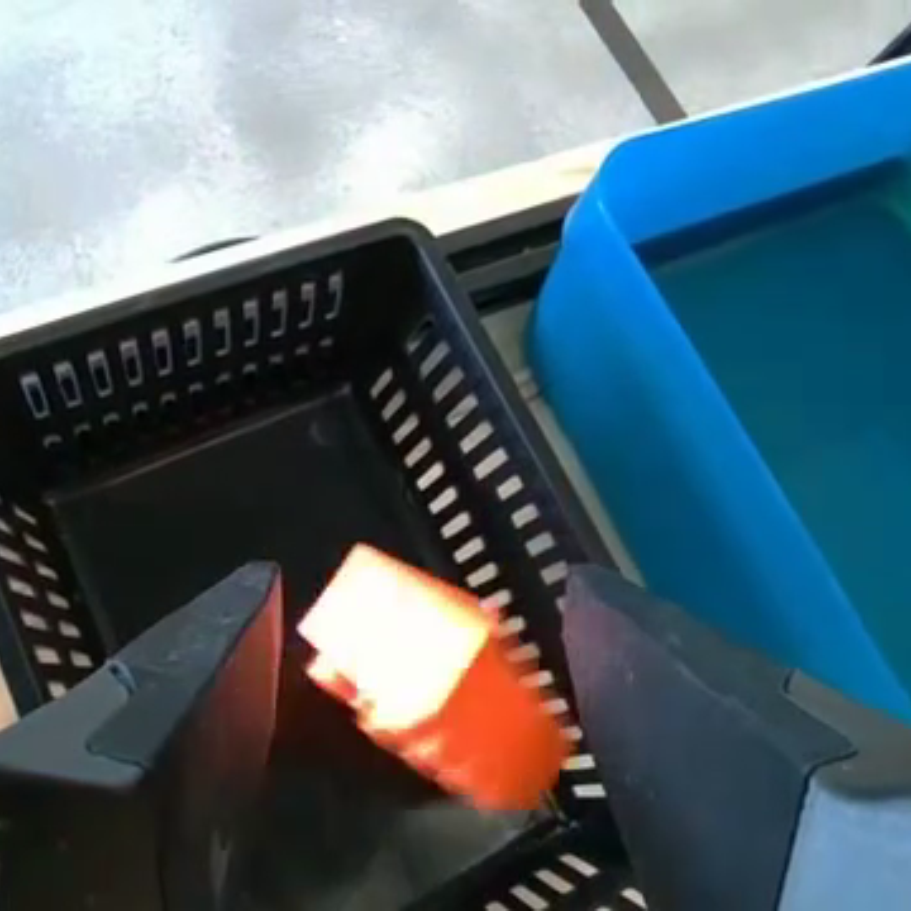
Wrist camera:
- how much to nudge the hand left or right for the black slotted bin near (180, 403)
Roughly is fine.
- left: 5 centimetres
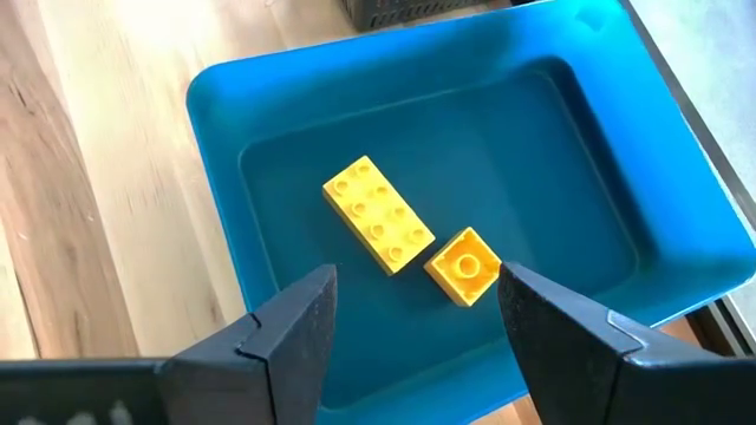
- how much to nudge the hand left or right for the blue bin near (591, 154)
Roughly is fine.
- right: 14 centimetres
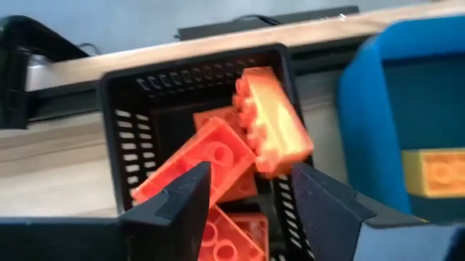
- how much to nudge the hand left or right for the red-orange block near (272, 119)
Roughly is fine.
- right: 1 centimetre
